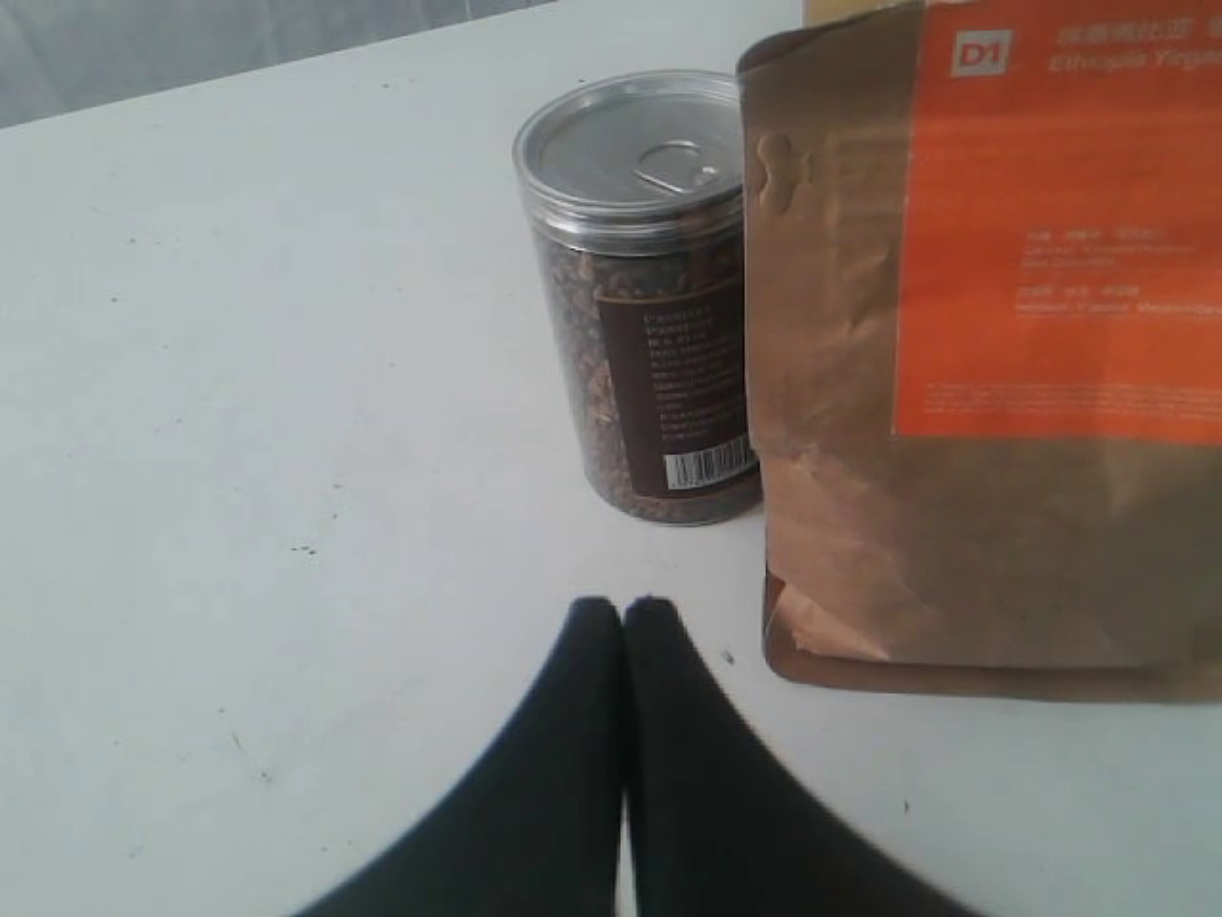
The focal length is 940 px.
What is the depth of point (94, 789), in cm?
26.8
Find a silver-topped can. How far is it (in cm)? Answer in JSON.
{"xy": [640, 287], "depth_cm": 23.9}
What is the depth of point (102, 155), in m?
0.589
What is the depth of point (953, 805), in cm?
23.7
